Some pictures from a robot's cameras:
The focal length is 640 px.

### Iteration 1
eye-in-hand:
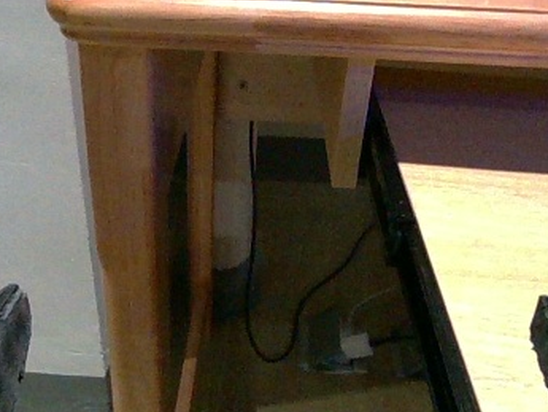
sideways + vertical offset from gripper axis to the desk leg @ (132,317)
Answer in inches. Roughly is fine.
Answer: Left: 3 inches; down: 9 inches

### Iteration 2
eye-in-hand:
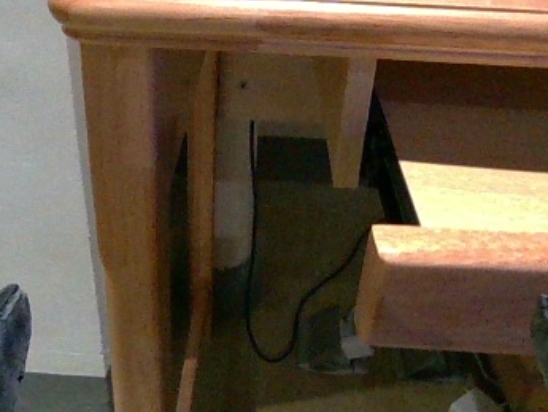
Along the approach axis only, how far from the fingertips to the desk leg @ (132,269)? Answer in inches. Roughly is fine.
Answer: Roughly 9 inches
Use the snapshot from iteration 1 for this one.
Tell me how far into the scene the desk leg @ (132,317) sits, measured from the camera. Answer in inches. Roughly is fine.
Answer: Roughly 16 inches
